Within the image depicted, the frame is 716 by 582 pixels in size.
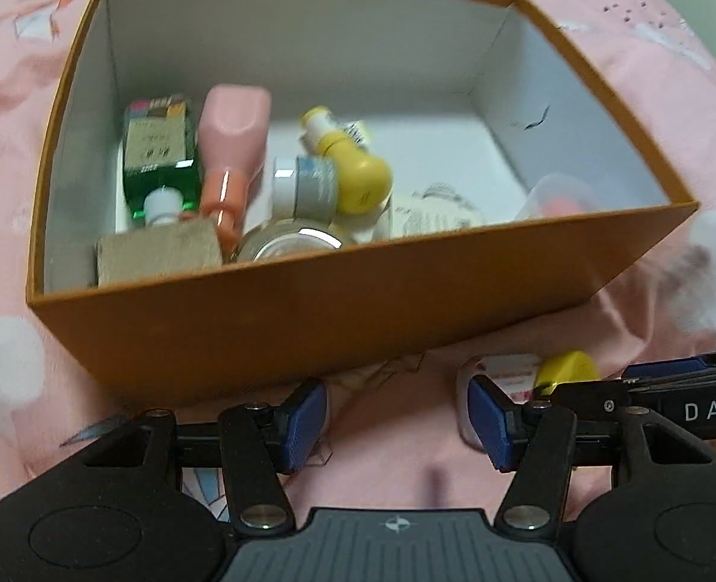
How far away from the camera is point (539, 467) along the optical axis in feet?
0.239

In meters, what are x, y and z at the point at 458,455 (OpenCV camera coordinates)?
(0.049, 0.083, 0.209)

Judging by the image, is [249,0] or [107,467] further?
[249,0]

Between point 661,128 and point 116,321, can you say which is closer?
point 116,321

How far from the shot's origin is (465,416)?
8.61 inches

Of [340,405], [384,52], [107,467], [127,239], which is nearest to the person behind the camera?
[107,467]

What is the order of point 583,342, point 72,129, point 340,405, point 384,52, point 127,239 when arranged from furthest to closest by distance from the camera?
1. point 384,52
2. point 583,342
3. point 340,405
4. point 127,239
5. point 72,129

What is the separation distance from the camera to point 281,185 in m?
0.227

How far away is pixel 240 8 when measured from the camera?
9.22 inches

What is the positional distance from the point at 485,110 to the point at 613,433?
329 millimetres

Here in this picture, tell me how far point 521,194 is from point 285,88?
19.6 centimetres

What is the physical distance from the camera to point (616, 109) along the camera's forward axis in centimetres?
22.8

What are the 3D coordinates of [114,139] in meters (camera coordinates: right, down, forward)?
(-0.158, -0.095, 0.244)

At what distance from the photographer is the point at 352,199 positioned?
0.822ft

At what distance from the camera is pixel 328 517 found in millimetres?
62

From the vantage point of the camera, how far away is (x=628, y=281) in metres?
0.259

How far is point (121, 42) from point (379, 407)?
26.8 centimetres

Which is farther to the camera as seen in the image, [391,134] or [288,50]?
[391,134]

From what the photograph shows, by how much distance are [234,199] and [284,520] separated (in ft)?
0.649

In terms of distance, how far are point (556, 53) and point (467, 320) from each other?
206 millimetres

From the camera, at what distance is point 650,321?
24.7 cm

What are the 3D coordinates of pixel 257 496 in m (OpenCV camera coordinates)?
(-0.017, 0.034, 0.068)

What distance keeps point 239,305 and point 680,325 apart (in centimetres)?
26.5
